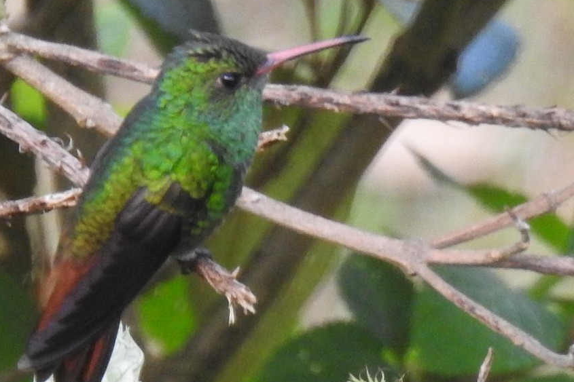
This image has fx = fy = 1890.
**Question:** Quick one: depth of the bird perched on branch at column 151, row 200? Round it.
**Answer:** 34 centimetres

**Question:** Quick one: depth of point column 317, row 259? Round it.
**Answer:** 37 centimetres

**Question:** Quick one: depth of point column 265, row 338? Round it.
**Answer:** 37 centimetres

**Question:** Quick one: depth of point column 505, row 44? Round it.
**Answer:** 41 centimetres

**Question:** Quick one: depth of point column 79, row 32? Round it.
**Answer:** 37 centimetres

